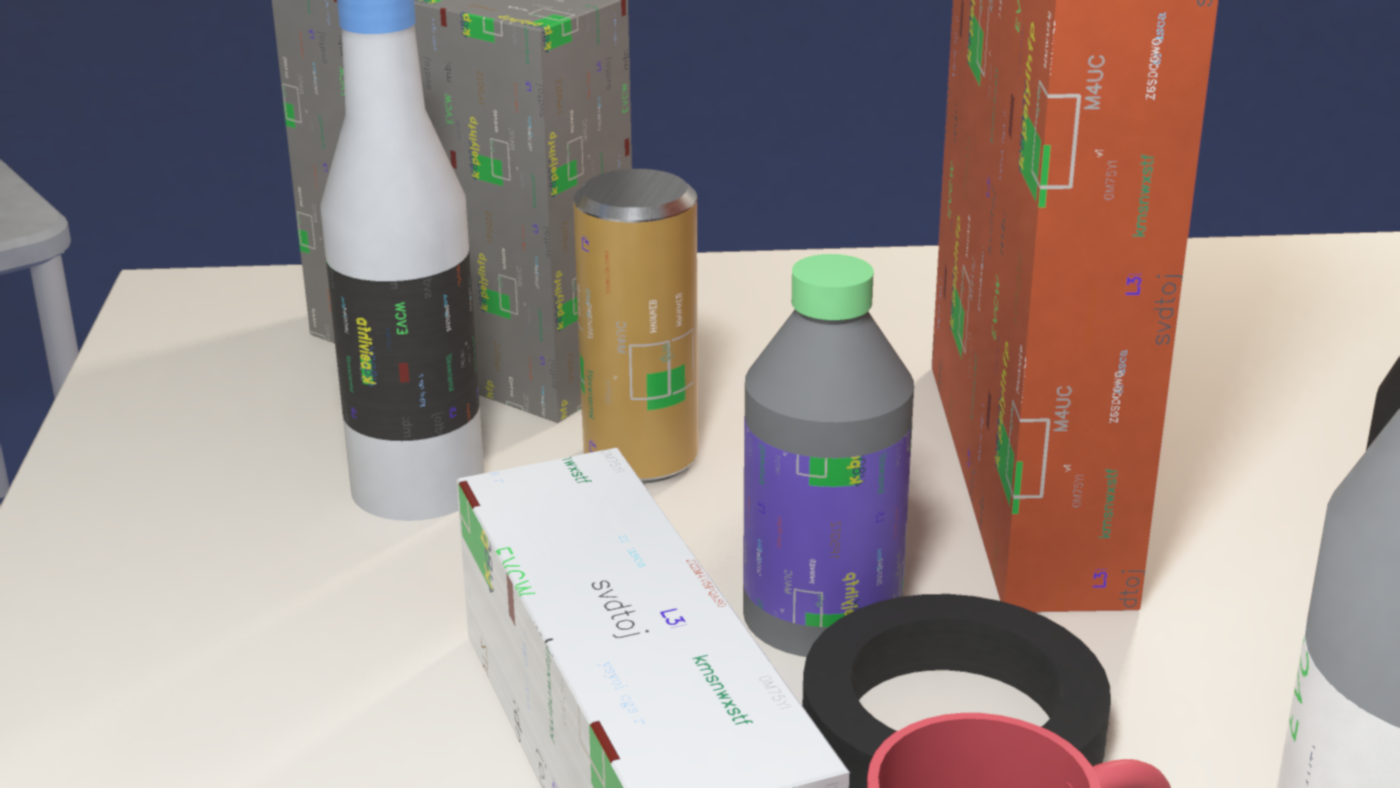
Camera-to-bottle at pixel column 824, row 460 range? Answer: Close to 27.0 inches.
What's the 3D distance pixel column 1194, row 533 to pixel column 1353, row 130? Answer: Around 102.9 inches, point to point.
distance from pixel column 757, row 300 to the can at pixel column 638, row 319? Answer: Close to 8.8 inches.
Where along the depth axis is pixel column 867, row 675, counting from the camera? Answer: Looks like 27.7 inches.
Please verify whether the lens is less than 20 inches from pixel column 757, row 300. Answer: Nope.
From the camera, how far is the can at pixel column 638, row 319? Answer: Roughly 31.6 inches from the viewpoint.
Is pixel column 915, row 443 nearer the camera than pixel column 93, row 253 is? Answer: Yep.
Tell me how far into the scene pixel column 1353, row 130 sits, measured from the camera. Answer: Approximately 126.1 inches.
